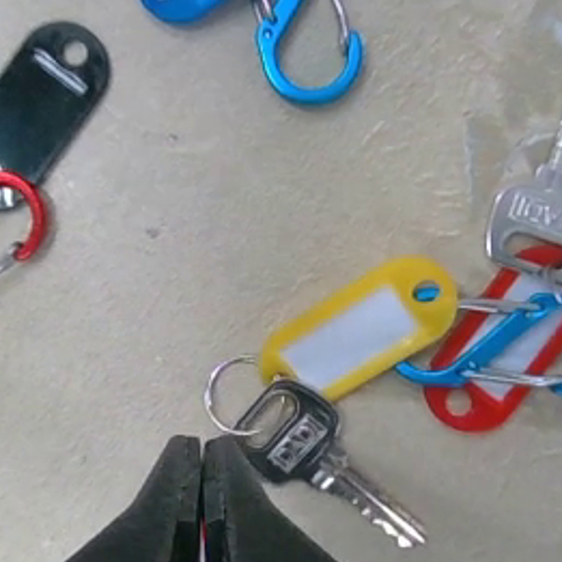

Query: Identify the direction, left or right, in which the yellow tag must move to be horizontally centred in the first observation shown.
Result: left
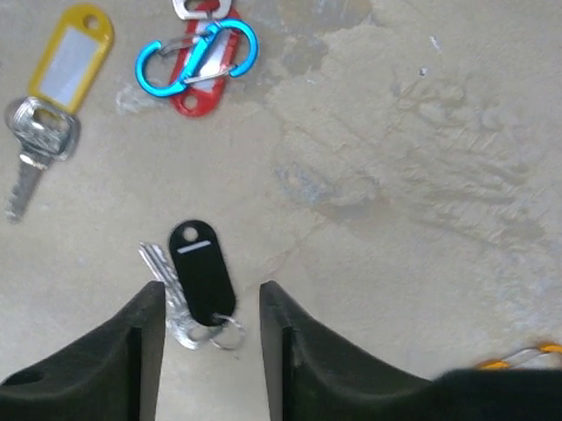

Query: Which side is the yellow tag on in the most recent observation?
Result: left
